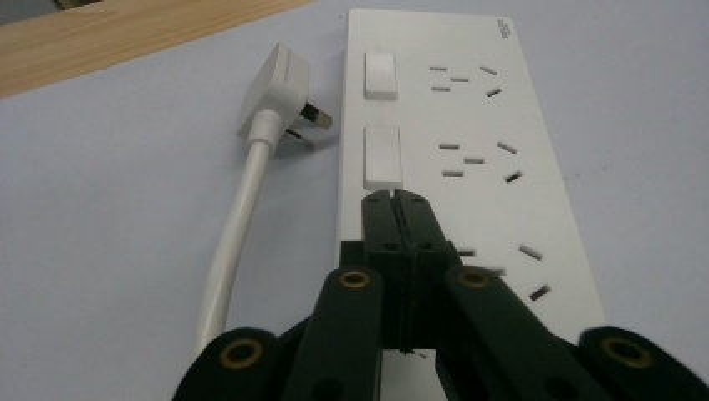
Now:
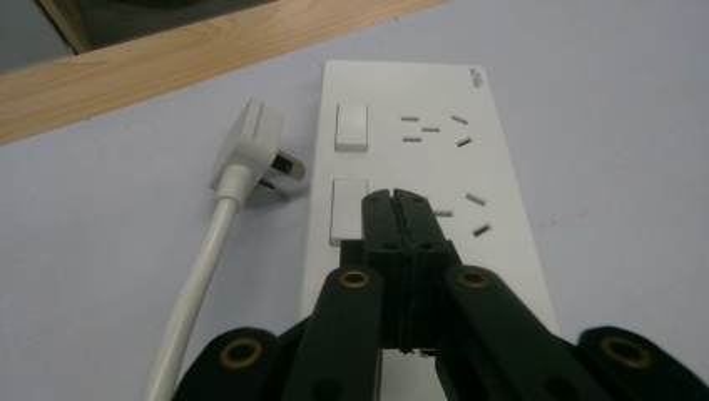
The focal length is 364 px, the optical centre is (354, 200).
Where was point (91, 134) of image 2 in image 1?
[109, 83]
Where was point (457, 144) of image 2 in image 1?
[486, 94]
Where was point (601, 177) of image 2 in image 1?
[625, 133]
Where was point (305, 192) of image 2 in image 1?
[333, 141]
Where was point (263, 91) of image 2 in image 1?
[283, 42]
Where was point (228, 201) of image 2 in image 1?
[261, 144]
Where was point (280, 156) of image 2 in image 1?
[308, 103]
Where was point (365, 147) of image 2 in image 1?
[394, 96]
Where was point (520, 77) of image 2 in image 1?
[545, 32]
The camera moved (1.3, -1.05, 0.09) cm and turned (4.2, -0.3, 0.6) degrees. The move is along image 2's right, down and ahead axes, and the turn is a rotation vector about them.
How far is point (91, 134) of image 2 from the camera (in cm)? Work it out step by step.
In image 1: (109, 83)
Lens distortion: small
Corrected for the turn = (109, 83) rotated by (-4.2, 0.3, -0.6) degrees = (116, 115)
Disparity in x = 116 - 91 = 25 px
Pixels from centre = 116 - 354 = -238 px
Depth = (focal length · move right - pixels from centre · move ahead) / disparity = (364 · 1.3 - (-238) · 0.09) / 25 = (473.2 - (-21.42)) / 25 = 494.62 / 25 = 19.8 cm
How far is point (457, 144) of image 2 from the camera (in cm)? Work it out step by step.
In image 1: (486, 94)
Lens distortion: small
Corrected for the turn = (486, 94) rotated by (-4.2, 0.3, -0.6) degrees = (485, 121)
Disparity in x = 485 - 457 = 28 px
Pixels from centre = 485 - 354 = 131 px
Depth = (focal length · move right - pixels from centre · move ahead) / disparity = (364 · 1.3 - 131 · 0.09) / 28 = (473.2 - 11.79) / 28 = 461.41 / 28 = 16.5 cm
